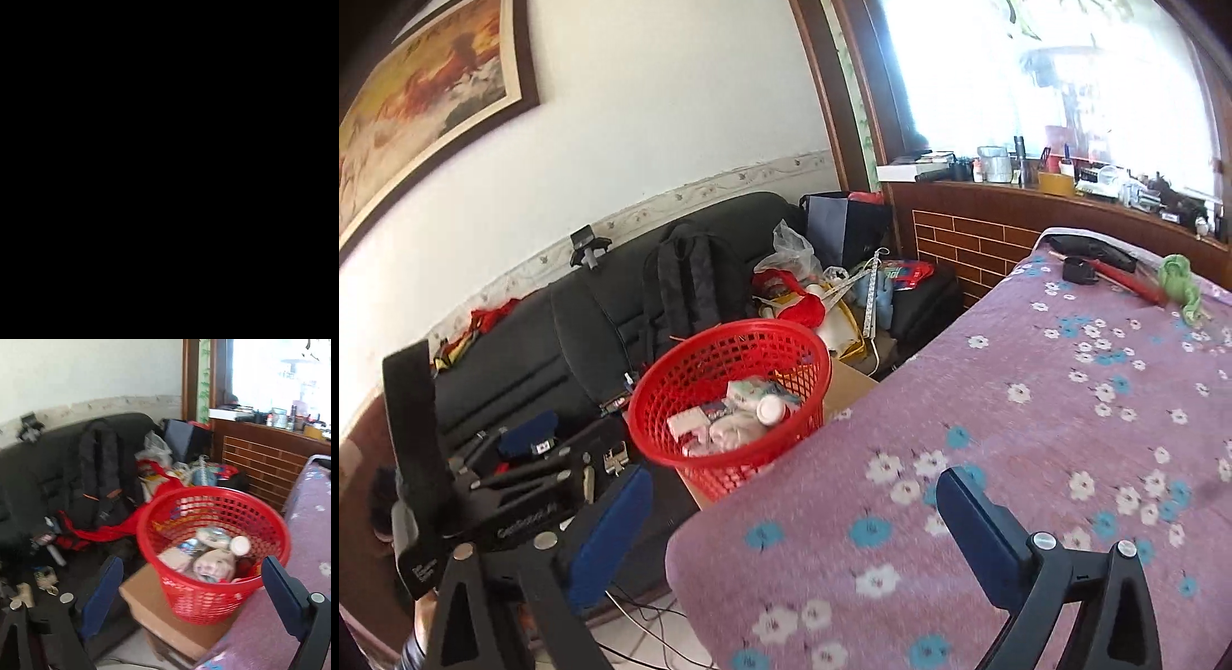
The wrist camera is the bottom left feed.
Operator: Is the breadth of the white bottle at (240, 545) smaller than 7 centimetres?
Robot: Yes.
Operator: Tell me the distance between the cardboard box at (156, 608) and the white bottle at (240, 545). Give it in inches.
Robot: It's about 8.0 inches.
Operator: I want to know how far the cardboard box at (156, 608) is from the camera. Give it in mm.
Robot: Close to 332 millimetres.
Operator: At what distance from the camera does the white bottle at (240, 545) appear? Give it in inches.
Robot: 11.0 inches.
